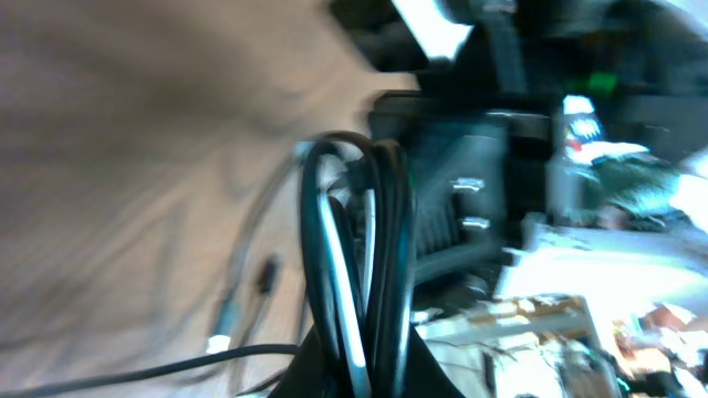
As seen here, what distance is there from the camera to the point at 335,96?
564 mm

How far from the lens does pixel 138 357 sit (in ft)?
0.769

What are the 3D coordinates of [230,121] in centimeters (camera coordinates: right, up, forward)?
(-13.2, 8.3, 37.4)

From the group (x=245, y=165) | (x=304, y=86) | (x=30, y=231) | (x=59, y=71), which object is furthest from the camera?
(x=304, y=86)

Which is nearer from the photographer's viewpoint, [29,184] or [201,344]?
[29,184]

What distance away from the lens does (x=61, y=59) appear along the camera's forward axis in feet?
0.873

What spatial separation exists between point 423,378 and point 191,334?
0.257 metres

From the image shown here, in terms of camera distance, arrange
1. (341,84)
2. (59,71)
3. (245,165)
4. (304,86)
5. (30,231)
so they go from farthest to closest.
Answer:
1. (341,84)
2. (304,86)
3. (245,165)
4. (59,71)
5. (30,231)

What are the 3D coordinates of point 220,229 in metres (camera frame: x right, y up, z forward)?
(-0.121, -0.026, 0.318)

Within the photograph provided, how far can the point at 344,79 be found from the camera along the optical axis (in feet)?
2.001

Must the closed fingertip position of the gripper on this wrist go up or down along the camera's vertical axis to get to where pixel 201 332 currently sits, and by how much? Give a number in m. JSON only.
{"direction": "down", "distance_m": 0.067}

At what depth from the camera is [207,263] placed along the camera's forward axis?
29.7 centimetres

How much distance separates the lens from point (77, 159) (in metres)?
0.250

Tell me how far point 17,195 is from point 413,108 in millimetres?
243

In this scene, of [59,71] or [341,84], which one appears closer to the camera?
[59,71]

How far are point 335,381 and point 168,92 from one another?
1.117 feet

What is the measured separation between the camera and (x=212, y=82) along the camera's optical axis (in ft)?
1.233

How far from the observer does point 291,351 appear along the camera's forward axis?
326mm

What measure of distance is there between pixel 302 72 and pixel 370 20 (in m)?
0.406

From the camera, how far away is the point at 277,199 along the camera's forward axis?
1.260ft

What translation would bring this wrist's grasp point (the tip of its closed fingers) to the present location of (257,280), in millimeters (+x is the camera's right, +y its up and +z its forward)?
(-90, -39, 232)

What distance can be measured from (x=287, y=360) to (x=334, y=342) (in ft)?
0.932

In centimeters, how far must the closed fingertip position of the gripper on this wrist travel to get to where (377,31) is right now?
10.9

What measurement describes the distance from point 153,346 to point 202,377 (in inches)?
1.70

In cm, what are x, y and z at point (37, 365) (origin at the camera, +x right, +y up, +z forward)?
(-17.7, -9.1, 19.7)

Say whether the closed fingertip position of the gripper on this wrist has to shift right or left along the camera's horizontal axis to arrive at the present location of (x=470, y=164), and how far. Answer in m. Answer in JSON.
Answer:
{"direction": "right", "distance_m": 0.047}

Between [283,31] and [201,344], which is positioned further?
[283,31]
